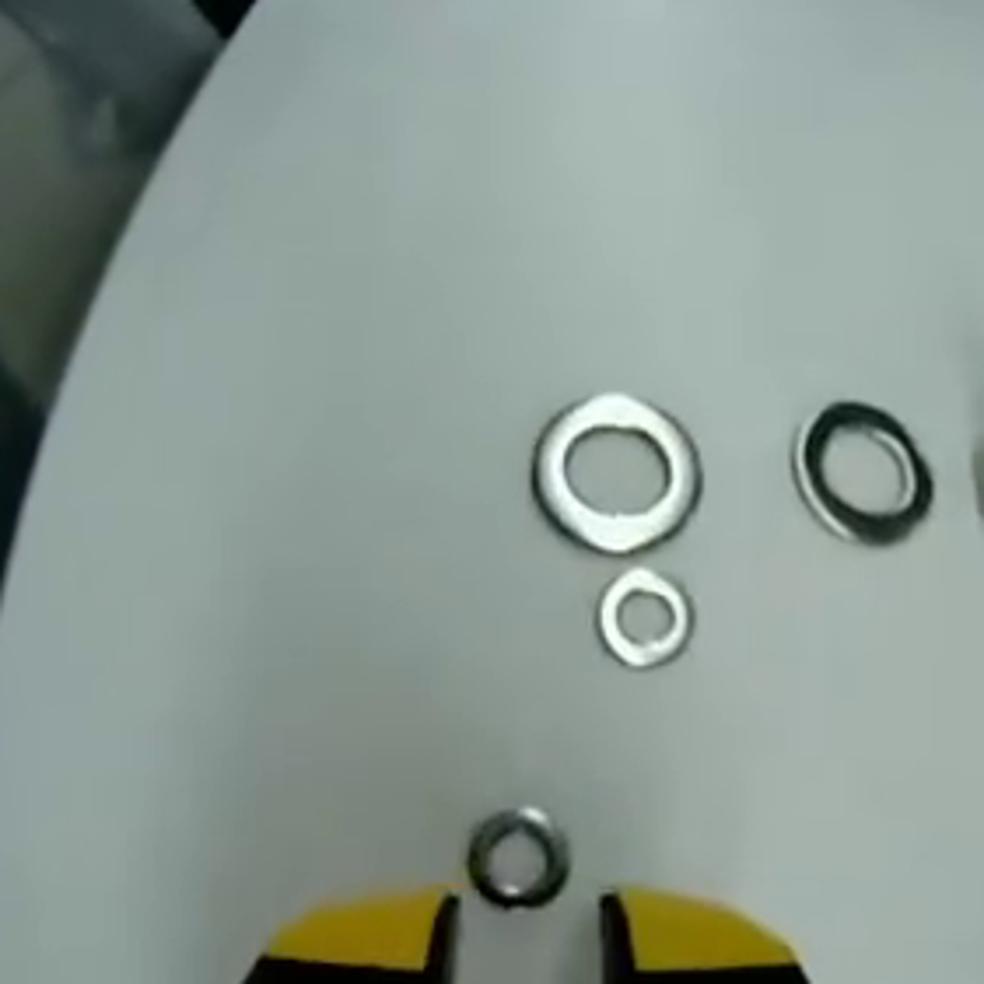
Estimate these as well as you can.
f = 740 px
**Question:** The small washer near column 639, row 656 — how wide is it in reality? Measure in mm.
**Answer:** 18 millimetres.

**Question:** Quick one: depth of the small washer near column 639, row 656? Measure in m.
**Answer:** 0.14 metres.

